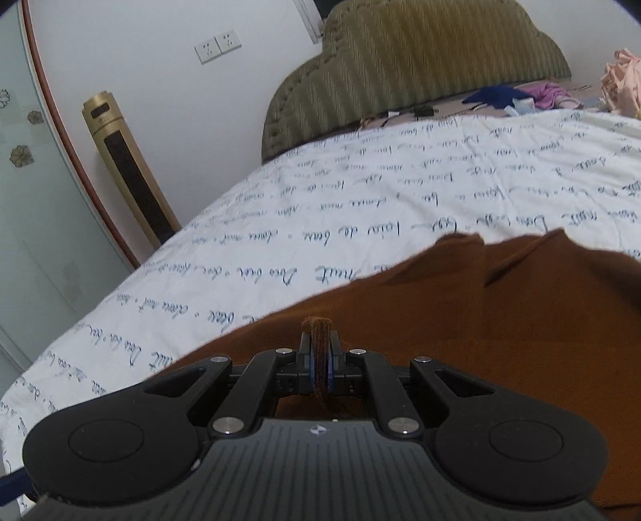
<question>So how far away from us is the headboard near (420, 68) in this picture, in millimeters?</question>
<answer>1045 mm</answer>
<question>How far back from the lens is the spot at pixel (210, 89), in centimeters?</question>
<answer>97.2 cm</answer>
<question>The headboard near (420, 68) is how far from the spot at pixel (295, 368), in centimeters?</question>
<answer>139.7 cm</answer>
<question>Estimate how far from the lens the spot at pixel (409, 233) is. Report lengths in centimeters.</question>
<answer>29.4 cm</answer>
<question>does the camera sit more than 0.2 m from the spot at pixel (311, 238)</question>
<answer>yes</answer>
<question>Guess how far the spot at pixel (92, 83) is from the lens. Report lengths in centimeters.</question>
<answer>79.2 cm</answer>
